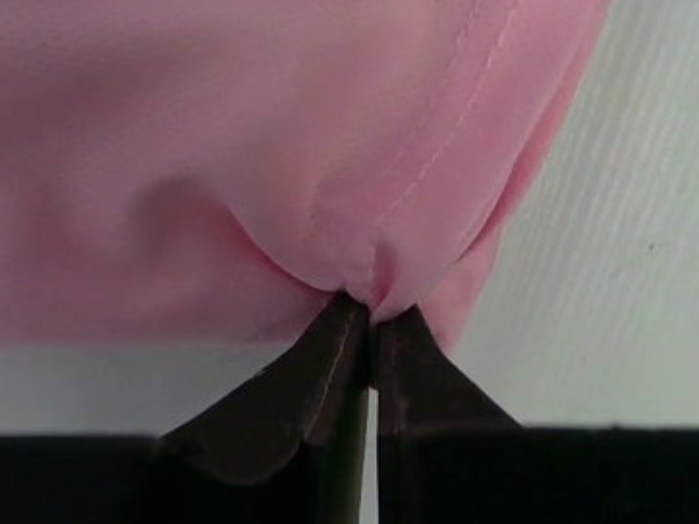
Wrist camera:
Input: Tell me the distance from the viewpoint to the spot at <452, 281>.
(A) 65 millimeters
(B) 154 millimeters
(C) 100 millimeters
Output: B
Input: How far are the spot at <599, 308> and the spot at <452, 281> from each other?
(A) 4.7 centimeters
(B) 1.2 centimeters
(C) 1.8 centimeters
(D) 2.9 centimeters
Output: A
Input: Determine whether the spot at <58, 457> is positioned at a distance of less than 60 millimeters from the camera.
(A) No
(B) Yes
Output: B
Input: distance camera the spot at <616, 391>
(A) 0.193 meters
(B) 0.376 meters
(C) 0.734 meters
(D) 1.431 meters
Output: A
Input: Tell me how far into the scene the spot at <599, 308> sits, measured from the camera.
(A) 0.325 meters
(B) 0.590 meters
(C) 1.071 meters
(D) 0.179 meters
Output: D
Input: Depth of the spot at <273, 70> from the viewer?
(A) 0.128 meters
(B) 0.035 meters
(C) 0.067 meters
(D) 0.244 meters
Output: A
